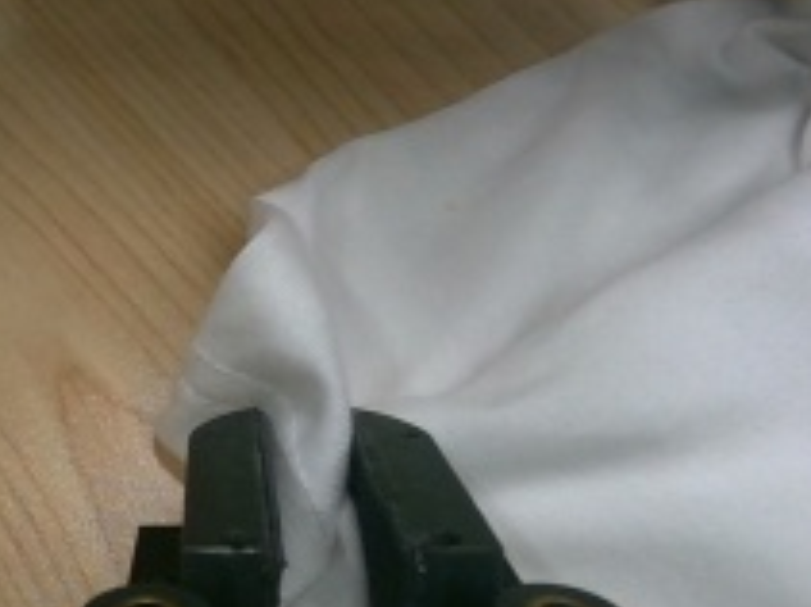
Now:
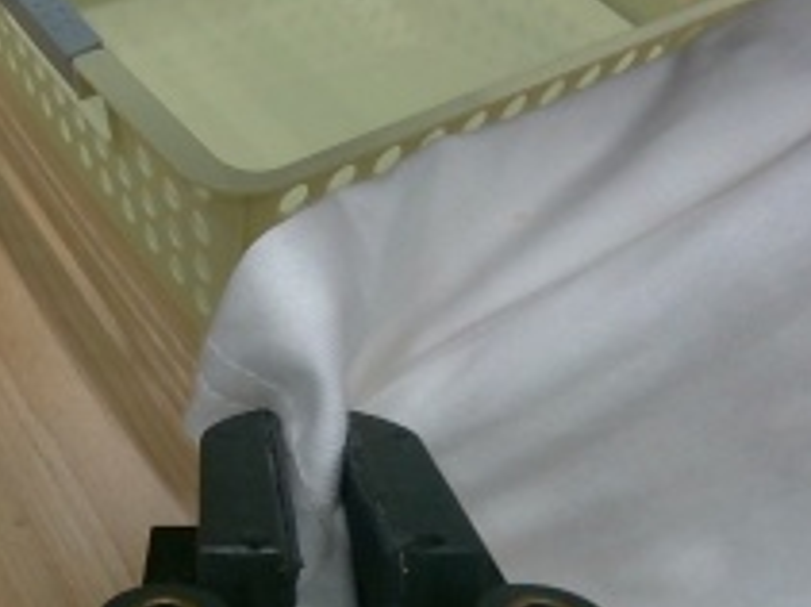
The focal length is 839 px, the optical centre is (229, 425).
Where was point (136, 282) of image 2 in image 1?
out of view
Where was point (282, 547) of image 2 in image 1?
on the gripper
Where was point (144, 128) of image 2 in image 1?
out of view
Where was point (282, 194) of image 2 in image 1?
out of view
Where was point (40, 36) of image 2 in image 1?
out of view
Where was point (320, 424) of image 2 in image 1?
moved
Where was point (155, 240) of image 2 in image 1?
out of view
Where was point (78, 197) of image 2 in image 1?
out of view
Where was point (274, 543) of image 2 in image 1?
on the gripper
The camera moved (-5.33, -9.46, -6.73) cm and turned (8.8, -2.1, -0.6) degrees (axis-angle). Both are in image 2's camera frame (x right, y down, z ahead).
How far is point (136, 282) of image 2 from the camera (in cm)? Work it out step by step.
Match in image 1: out of view, so can't triangulate
Estimated depth: about 28.2 cm
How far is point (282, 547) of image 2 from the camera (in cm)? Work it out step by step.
Match in image 1: it moves with the camera, so can't triangulate
Estimated depth: about 7.7 cm
